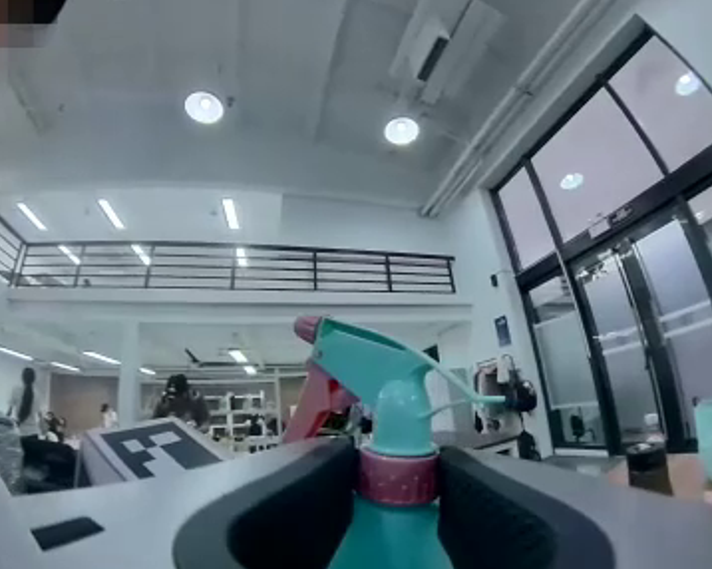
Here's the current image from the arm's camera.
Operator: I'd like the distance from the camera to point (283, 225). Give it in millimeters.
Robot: Estimated at 4192 mm.
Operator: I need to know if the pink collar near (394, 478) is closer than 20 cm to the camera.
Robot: Yes
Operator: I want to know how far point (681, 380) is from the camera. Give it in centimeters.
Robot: Depth: 160.8 cm.
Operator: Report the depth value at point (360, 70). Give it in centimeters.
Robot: Roughly 333.7 cm from the viewpoint.
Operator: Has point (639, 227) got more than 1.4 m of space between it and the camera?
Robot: Yes
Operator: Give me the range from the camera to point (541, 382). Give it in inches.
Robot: Roughly 122.3 in from the viewpoint.
